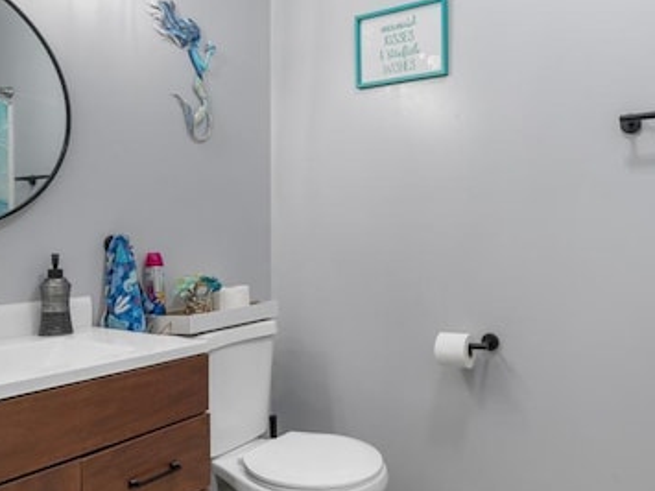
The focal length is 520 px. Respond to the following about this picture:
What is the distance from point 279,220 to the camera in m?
2.25

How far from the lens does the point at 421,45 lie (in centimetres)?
183

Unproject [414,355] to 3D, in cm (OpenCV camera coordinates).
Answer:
(32, 40, 187)

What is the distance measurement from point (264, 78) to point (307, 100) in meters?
0.22

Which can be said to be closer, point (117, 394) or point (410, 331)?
point (117, 394)

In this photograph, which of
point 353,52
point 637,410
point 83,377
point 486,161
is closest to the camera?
point 83,377

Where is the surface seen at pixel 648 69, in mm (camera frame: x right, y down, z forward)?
(925, -507, 1401)

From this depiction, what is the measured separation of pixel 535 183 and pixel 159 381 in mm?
1217

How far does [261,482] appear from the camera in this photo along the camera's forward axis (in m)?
1.49

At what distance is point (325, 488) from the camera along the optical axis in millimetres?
1396

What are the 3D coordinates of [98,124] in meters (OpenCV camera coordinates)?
(-0.69, -0.37, 1.70)

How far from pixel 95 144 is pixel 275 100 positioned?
0.81 m

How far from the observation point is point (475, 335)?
1722mm

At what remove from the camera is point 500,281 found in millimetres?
1678

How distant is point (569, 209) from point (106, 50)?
5.00 feet

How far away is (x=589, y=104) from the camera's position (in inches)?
59.0

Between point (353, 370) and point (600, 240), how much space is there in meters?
1.02

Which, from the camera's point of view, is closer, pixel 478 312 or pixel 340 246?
pixel 478 312

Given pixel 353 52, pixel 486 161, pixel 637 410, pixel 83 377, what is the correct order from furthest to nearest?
pixel 353 52 → pixel 486 161 → pixel 637 410 → pixel 83 377

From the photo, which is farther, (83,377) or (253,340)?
(253,340)

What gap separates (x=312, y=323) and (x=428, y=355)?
0.52m

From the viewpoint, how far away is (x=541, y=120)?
1.58 m

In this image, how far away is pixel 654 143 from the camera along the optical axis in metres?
1.39
